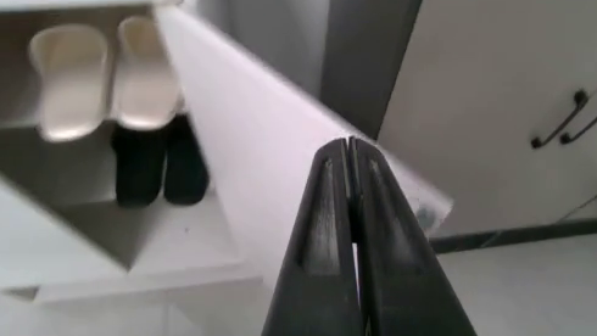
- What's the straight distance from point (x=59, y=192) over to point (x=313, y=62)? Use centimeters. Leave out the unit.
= 54.0
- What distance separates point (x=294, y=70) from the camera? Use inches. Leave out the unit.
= 33.6
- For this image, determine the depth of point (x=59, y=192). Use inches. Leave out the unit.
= 28.6
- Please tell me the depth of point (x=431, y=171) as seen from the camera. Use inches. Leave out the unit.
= 24.6
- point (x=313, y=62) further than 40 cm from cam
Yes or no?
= Yes
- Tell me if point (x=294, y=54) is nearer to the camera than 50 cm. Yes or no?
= No
